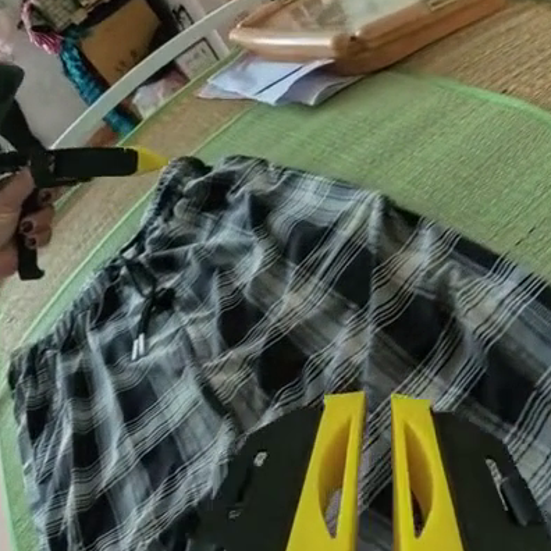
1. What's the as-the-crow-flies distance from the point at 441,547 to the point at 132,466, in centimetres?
Around 28.5 centimeters.
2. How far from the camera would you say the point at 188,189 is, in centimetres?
It's about 41.8 centimeters away.
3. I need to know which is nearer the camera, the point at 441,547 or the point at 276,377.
It's the point at 441,547.
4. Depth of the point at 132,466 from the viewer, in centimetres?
Maybe 28.0 centimeters.
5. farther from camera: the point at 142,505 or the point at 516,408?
The point at 142,505 lies farther out.
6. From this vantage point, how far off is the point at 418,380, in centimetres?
The camera is 20.8 centimeters from the point at 418,380.
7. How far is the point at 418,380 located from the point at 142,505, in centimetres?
Somewhere around 22.3 centimeters.
